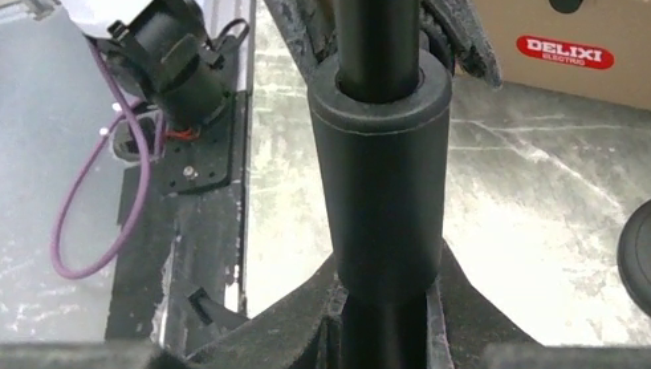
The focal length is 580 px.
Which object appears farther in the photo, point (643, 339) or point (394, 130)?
point (643, 339)

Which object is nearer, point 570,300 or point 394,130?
point 394,130

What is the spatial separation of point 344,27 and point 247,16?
65.4 cm

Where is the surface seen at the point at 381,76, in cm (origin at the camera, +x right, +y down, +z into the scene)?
(0.7, -1.3, 6.9)

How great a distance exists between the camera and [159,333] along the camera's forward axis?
502 mm

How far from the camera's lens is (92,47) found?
1.737ft

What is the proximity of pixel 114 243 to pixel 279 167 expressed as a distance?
160 mm

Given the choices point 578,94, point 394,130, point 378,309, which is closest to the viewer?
point 394,130

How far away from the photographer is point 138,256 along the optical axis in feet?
1.807

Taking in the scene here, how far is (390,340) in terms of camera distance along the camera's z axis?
0.101 metres

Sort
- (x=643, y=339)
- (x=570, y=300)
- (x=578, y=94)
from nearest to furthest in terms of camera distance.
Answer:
1. (x=643, y=339)
2. (x=570, y=300)
3. (x=578, y=94)

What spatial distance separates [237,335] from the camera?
3.43 inches

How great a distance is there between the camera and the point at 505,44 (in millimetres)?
460

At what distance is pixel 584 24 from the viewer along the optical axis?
0.393 m

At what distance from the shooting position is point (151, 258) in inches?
21.49

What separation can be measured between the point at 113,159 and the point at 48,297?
0.487 ft

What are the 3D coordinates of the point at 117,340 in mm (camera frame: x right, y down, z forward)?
(-170, 130, 513)

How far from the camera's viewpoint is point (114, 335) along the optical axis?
1.692 ft

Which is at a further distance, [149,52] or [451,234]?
[149,52]

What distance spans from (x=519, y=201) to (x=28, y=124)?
56.2 centimetres

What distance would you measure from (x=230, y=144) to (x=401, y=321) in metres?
0.501

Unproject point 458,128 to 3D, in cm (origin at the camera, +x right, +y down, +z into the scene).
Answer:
(12.1, -5.1, 51.1)

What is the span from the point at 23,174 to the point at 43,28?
0.247m
